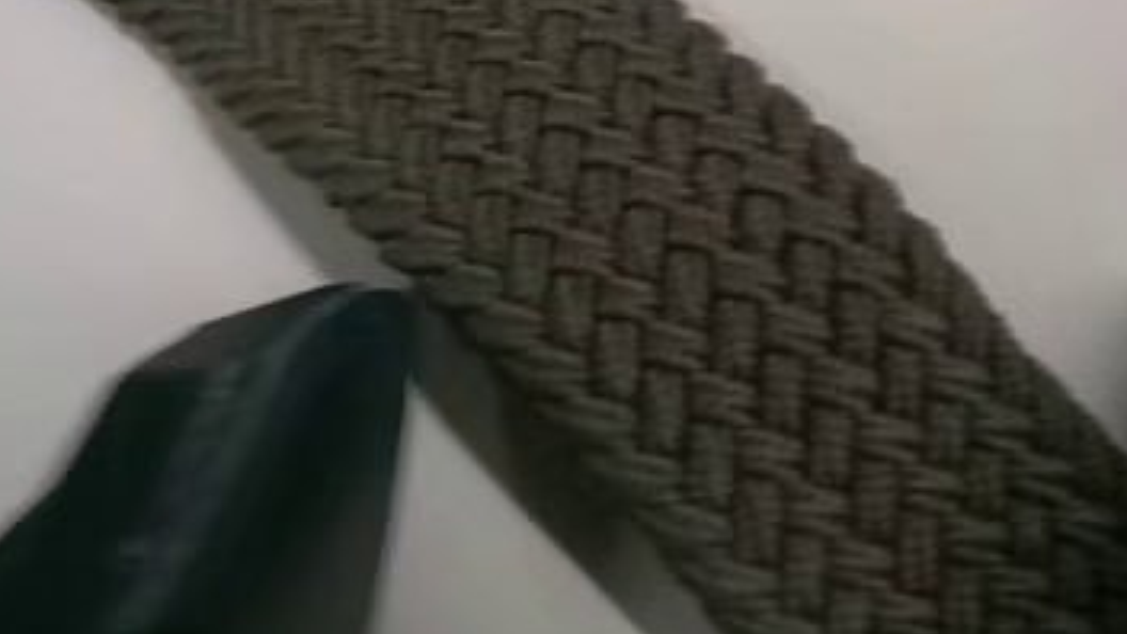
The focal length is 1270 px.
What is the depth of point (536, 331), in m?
0.085
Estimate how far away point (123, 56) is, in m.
0.111
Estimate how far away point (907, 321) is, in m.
0.084
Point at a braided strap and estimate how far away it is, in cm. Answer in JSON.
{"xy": [965, 587], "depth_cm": 7.9}
